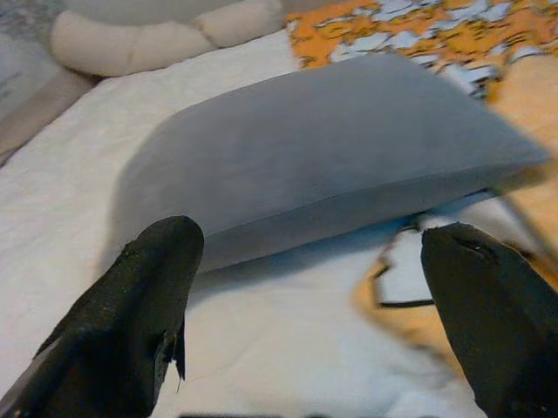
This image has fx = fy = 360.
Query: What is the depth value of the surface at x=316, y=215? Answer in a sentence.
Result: From the lens, the surface at x=316, y=215 is about 29.3 centimetres away.
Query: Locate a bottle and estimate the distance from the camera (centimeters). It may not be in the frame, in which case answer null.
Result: null
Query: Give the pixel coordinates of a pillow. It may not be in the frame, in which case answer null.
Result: x=331, y=148
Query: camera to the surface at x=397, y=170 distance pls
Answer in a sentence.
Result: The camera is separated from the surface at x=397, y=170 by 28.2 centimetres.
